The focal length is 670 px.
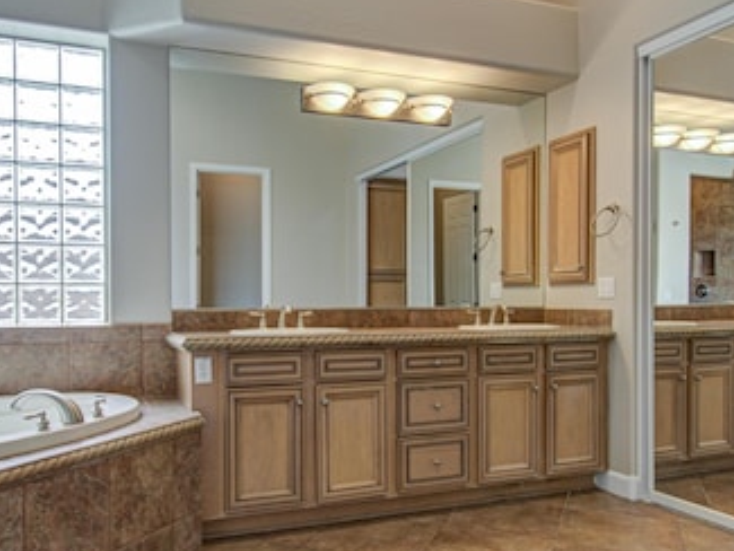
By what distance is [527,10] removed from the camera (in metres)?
3.67

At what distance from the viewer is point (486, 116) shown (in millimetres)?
4015

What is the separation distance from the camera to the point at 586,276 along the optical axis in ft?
12.0

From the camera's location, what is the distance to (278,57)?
337 centimetres

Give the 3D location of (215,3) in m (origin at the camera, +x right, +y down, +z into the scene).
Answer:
(-0.68, -1.20, 2.99)

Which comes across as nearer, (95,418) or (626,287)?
(95,418)

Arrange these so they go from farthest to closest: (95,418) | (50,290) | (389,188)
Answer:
(389,188)
(50,290)
(95,418)

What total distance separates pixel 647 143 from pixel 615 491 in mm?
1788

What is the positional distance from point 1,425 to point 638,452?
3001mm

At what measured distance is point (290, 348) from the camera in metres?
2.87

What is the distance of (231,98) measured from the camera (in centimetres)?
340

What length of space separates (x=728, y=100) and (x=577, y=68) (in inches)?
34.5

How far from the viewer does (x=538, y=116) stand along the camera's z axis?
4.01m

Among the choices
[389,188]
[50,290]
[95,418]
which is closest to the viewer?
[95,418]

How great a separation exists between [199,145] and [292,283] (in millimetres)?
829

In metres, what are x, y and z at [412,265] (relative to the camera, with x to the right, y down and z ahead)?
(0.25, -0.05, 3.74)

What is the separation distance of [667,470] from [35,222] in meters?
3.31

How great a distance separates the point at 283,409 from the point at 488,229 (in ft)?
5.81

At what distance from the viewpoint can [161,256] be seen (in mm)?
3181

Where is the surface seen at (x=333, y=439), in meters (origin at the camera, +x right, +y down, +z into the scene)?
(-0.16, 0.74, 2.95)

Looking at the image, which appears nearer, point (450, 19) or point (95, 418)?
point (95, 418)

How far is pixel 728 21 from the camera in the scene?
10.0 feet
